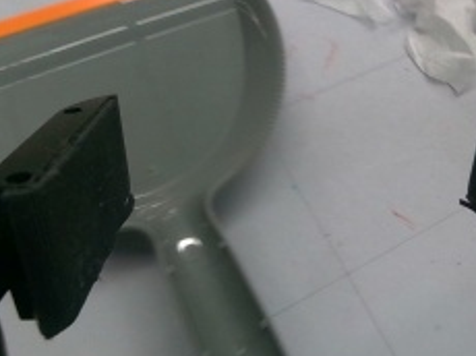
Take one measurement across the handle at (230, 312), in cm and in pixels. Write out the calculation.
Actual size ≈ 2.5 cm
Endpoints: (194, 329), (256, 301)
Size in pixels = √((256 − 194)² + (329 − 301)²) = 68 px
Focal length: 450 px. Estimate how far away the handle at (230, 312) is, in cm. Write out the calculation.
Distance = focal length × actual size ÷ size in pixels = 450 × 2.5 ÷ 68 = 16.5 cm
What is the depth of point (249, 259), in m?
0.21
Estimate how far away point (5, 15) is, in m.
0.24
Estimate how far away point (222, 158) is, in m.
0.22
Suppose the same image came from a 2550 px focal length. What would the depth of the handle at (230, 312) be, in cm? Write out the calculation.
Distance = focal length × actual size ÷ size in pixels = 2550 × 2.5 ÷ 68 = 93.8 cm
